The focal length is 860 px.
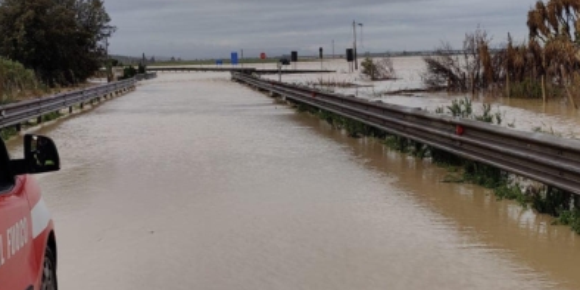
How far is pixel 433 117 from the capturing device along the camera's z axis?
43.8 ft

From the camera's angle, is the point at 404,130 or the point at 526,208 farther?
the point at 404,130

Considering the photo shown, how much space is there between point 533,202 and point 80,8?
64.6 metres

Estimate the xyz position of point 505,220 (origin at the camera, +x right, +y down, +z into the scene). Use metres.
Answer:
(2.30, 0.80, 9.10)

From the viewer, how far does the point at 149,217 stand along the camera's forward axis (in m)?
9.64

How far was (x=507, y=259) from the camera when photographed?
24.1 ft

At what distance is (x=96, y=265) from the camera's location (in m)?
7.44

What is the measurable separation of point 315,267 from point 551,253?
82.8 inches

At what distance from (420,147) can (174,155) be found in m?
4.53

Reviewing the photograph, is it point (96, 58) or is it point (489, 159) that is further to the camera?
point (96, 58)

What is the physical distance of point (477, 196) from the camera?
10.7 m

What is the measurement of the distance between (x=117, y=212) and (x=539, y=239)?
471cm

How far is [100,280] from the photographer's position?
6.93m

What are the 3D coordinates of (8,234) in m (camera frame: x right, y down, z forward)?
(-1.42, 0.45, 4.44)

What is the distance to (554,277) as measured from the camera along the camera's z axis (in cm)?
670

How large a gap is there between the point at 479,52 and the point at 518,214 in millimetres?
26170

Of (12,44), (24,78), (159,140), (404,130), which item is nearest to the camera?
(404,130)

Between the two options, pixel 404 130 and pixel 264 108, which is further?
pixel 264 108

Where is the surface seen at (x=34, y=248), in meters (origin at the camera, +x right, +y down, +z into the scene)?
(-1.48, 0.60, 5.09)

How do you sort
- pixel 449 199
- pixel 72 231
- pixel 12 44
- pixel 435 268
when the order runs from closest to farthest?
pixel 435 268 < pixel 72 231 < pixel 449 199 < pixel 12 44

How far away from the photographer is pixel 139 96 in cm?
4530

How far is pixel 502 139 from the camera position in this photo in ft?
34.8

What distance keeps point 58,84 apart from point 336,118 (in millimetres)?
35224
